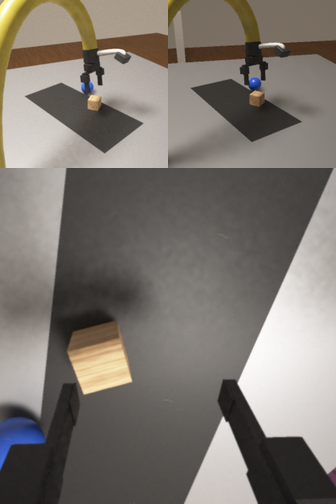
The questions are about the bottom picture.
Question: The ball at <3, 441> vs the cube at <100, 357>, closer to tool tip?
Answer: The cube

